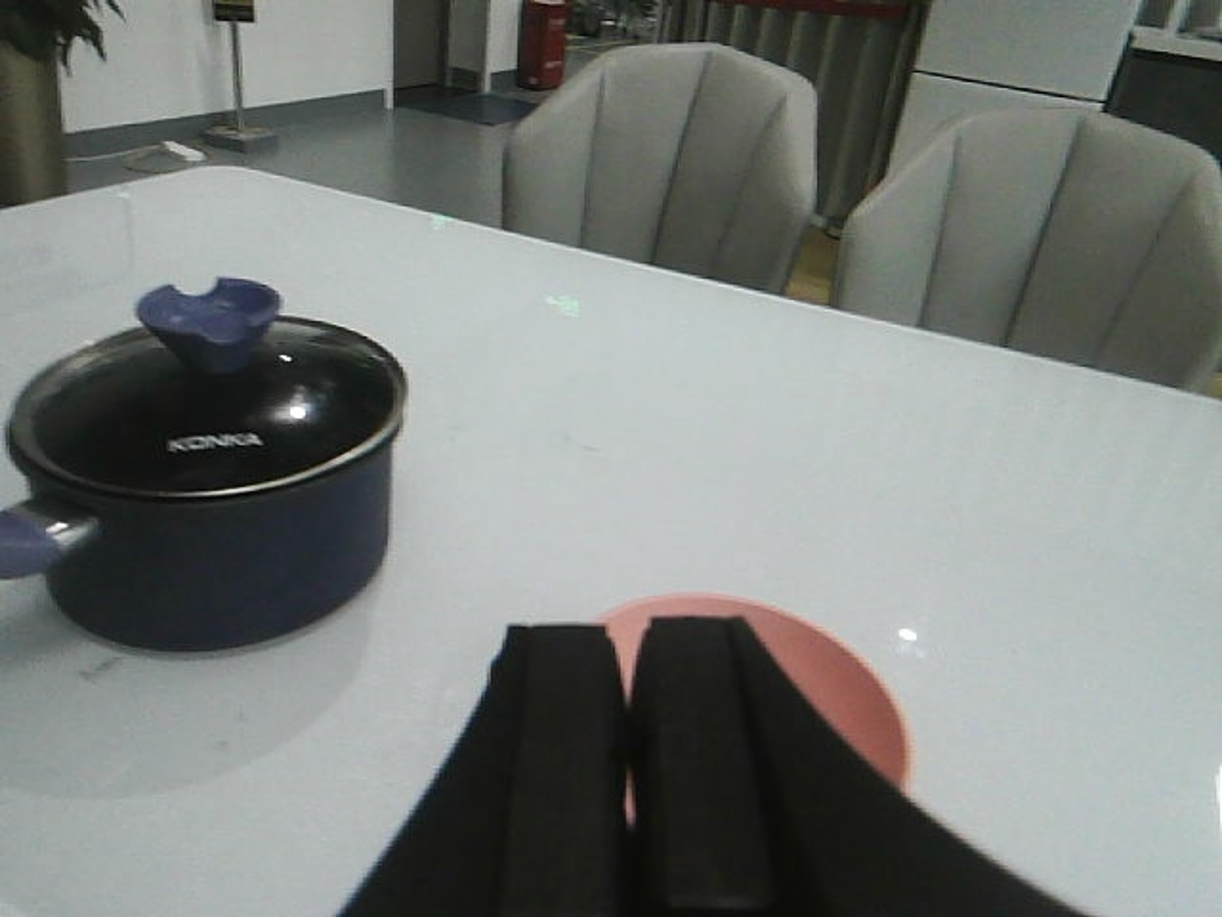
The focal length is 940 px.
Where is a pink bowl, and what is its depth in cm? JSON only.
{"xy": [837, 682], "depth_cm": 38.7}
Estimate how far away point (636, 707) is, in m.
0.10
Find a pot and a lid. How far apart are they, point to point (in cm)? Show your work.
Pot: pixel (201, 453), depth: about 39.8 cm
Lid: pixel (134, 419), depth: about 41.2 cm
Difference in the image plane: about 3.8 cm
Depth difference = 41.2 - 39.8 = 1.4 cm
Straight-line distance = sqrt(difference in the image plane^2 + depth difference^2) = sqrt(3.8^2 + 1.4^2) = 4.0 cm
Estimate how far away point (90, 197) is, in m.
0.98
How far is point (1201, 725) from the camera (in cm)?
46.1
